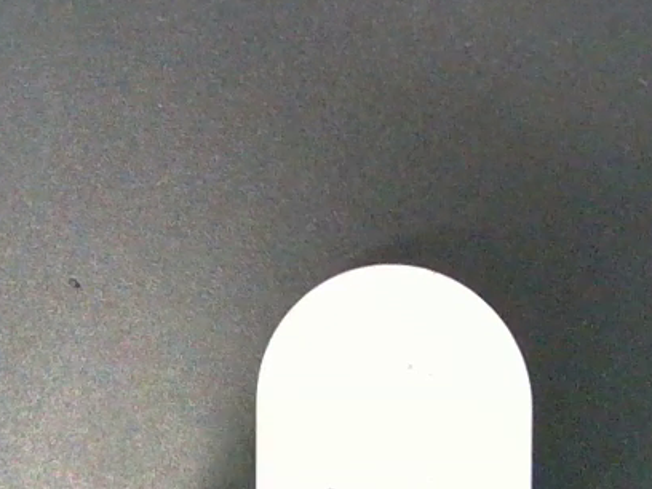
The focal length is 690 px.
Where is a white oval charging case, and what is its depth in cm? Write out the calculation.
Location: (395, 379)
Edges: (258, 428), (531, 428)
Span in the image = 531 - 258 = 273 px
Physical span ≈ 3.8 cm
Depth = focal length * physical span / span in the image = 690 * 3.8 / 273 = 9.6 cm
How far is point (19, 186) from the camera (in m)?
0.12
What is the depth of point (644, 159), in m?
0.11
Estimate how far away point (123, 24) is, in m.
0.12
